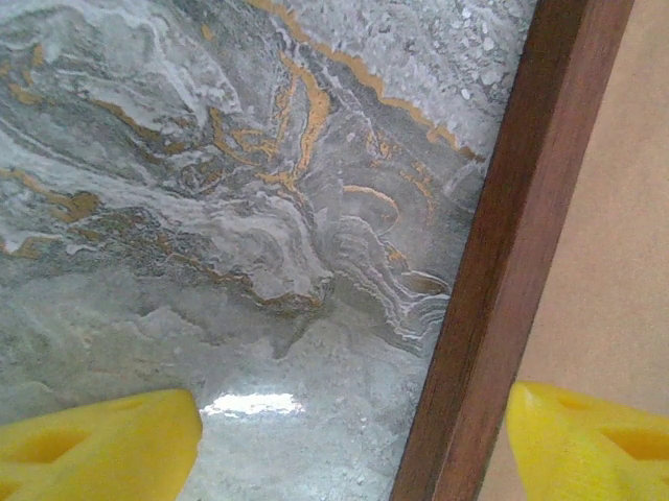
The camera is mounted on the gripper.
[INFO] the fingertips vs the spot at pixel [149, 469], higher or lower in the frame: Higher.
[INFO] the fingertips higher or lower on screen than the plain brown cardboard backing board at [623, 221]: Lower.
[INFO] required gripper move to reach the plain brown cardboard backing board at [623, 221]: 89 mm right, 24 mm up, 54 mm forward.
